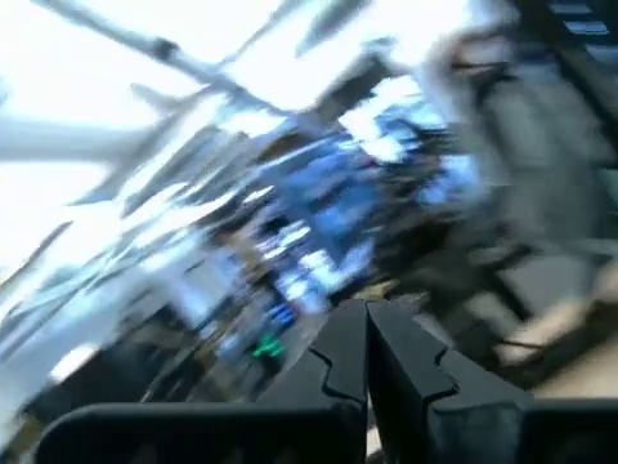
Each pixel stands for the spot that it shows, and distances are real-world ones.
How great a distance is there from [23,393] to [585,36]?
5.33 meters

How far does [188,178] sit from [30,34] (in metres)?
1.85

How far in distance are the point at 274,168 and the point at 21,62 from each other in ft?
6.73

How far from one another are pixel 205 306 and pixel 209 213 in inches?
39.47

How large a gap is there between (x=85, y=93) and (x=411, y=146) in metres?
2.68

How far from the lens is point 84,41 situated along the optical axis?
292.6cm

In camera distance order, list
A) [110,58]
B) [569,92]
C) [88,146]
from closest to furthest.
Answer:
[569,92], [110,58], [88,146]

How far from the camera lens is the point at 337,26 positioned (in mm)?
3758

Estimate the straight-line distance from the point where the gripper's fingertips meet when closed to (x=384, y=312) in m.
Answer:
0.02

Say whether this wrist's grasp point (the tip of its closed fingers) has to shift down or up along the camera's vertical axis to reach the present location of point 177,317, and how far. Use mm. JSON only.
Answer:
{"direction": "down", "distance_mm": 894}

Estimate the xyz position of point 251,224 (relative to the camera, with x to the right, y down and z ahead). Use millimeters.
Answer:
(-612, -73, 4517)

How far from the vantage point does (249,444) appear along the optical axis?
3.6 centimetres

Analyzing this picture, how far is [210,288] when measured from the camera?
14.981 ft

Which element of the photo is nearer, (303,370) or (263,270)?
(303,370)

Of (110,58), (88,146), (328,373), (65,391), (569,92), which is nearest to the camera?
(328,373)

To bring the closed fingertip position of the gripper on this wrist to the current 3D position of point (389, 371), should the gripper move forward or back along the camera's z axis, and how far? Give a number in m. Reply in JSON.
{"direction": "back", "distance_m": 0.032}

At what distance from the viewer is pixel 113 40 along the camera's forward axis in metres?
3.07

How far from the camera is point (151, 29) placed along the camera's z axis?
10.444 ft

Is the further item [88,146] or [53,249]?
[53,249]

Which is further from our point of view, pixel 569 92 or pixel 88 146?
pixel 88 146

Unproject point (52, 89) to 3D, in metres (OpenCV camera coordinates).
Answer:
(-1.845, -1.022, 3.041)

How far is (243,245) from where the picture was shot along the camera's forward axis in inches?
178.36

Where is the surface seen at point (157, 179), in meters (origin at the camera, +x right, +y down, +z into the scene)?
(-1.525, -0.525, 4.262)

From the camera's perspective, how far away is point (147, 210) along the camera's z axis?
446.1cm

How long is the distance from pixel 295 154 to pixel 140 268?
81.48 inches

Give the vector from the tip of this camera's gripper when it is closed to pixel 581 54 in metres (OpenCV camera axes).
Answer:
(0.354, -0.259, 0.440)

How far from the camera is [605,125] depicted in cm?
54.7
